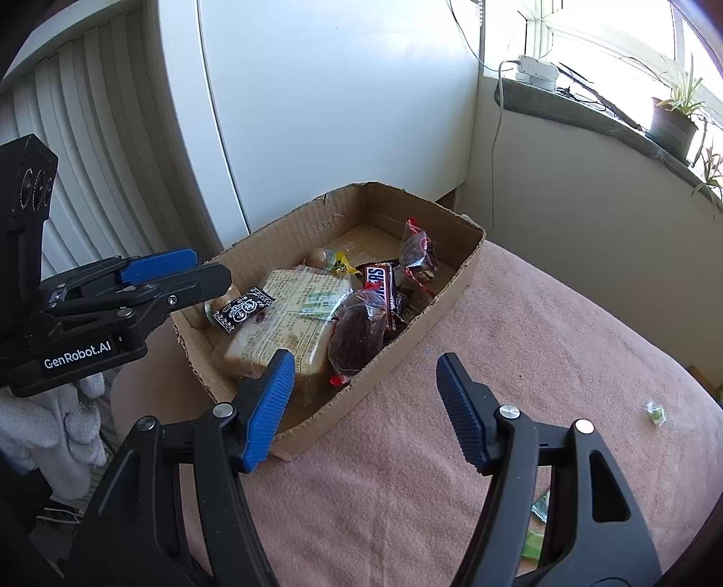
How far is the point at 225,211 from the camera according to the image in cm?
26.8

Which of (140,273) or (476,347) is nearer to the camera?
(140,273)

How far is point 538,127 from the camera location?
1.546 feet

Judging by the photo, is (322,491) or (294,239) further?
(294,239)

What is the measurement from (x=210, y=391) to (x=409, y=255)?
194 mm

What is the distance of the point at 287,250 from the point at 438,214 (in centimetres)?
16.2

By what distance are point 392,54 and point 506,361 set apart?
43.2 centimetres

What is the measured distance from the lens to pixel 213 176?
235 mm

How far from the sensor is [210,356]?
0.690 feet

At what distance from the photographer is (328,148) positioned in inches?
13.35

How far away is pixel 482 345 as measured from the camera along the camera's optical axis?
0.227 meters

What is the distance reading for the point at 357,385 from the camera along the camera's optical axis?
0.505 ft

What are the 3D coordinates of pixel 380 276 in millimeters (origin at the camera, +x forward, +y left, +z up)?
(229, -15, 6)

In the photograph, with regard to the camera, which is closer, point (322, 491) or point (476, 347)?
point (322, 491)

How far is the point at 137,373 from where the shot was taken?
0.204 m

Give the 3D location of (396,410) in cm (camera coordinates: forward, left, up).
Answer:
(19.3, -2.6, -9.5)

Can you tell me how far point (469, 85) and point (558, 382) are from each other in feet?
2.076

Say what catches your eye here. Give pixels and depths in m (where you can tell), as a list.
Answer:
- white cabinet (339, 113): 0.317 m
- open cardboard box (452, 280): 0.199 m
- clear-wrapped bread packet (294, 316)
- small black sachet (244, 309): 0.202 m
